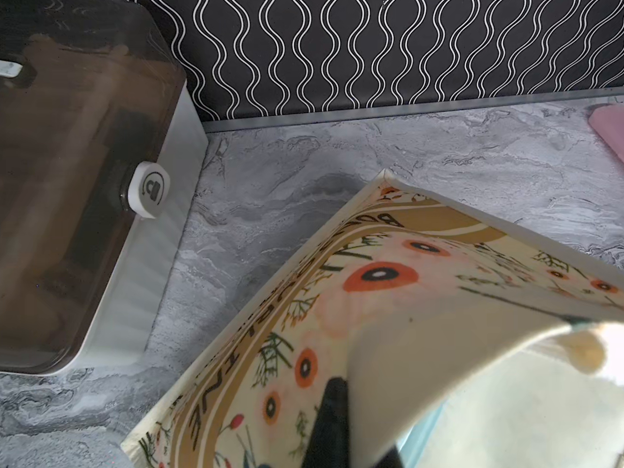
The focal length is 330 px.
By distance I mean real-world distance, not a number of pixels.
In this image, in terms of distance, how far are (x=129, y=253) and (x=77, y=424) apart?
0.670ft

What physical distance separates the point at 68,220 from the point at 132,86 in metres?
0.136

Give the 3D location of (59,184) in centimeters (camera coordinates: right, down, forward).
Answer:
(-19.6, -3.8, 28.5)

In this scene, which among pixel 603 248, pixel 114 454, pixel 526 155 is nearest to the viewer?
pixel 114 454

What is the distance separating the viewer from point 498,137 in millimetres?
524

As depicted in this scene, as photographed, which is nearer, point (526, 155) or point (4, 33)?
point (4, 33)

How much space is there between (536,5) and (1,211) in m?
0.646

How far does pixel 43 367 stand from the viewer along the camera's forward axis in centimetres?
29.3

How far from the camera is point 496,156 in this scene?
20.08 inches

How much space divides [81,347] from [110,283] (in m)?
0.054

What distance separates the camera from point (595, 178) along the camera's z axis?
0.488 metres

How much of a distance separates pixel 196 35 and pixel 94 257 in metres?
0.298

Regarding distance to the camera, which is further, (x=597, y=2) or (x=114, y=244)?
(x=597, y=2)

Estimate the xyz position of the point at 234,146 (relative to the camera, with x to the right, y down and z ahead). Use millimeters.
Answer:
(-119, -132, 535)

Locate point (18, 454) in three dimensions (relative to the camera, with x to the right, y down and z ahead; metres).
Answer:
(-0.307, 0.219, 0.405)

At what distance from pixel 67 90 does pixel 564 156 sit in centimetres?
67.8

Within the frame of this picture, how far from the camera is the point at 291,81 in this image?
517mm

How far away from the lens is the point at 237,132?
1.790ft

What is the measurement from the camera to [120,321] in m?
0.364

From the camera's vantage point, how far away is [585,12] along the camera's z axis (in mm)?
434

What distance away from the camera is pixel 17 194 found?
277mm

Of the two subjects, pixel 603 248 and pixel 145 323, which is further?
pixel 603 248

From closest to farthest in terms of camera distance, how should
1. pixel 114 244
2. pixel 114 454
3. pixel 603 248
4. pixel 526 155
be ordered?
1. pixel 114 244
2. pixel 114 454
3. pixel 603 248
4. pixel 526 155
